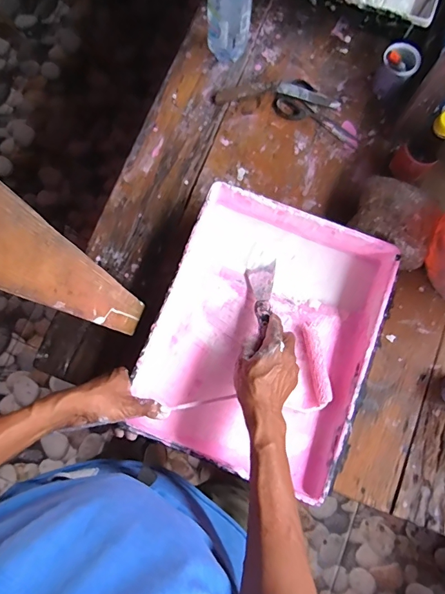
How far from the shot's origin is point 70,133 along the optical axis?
1.478m

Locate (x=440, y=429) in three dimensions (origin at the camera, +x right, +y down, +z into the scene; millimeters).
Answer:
(320, 194, 595)

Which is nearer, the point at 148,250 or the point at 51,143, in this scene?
the point at 148,250

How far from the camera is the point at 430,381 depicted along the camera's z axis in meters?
0.606

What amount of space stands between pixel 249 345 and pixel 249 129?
0.385 metres

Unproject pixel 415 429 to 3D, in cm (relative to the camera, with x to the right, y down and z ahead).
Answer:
(28.4, 19.5, 59.4)

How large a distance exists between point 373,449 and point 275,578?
29.9 centimetres

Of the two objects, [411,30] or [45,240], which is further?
[411,30]

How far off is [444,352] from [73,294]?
55.4 centimetres

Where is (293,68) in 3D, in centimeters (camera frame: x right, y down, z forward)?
(12.2, -39.4, 69.3)

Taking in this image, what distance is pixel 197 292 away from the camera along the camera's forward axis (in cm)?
57.7

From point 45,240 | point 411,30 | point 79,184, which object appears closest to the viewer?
point 45,240

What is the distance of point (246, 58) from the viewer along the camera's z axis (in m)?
0.695

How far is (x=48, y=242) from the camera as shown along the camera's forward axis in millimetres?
237

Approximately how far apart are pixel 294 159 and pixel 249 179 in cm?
8.5

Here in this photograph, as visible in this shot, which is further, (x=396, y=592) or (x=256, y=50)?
(x=396, y=592)

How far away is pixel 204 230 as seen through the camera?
1.957 ft

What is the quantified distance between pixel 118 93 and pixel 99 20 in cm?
28.4

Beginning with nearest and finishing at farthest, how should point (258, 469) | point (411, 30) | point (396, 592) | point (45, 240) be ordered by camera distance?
point (45, 240) < point (258, 469) < point (411, 30) < point (396, 592)

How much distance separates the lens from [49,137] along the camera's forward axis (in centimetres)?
147.5

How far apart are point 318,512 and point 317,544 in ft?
0.297

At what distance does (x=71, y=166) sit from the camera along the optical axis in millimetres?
1470

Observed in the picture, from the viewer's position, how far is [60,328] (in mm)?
603
